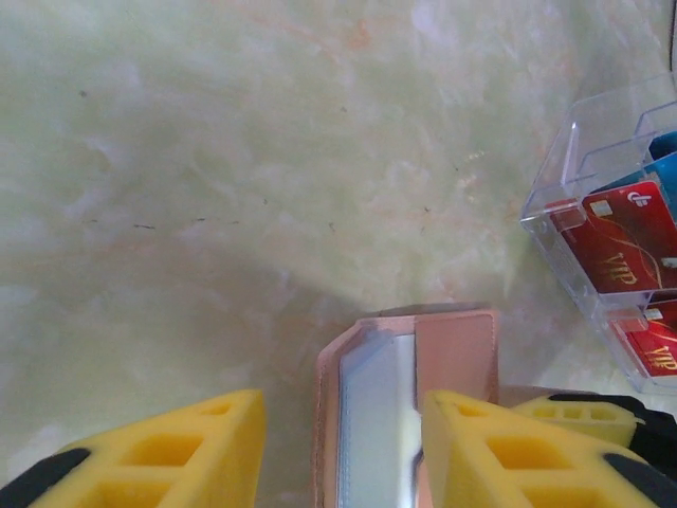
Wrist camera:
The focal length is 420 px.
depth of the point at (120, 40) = 122 millimetres.
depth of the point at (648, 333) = 274 millimetres.
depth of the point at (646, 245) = 231 millimetres.
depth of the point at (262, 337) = 145 millimetres.
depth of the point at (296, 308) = 153 millimetres.
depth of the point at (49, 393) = 110 millimetres.
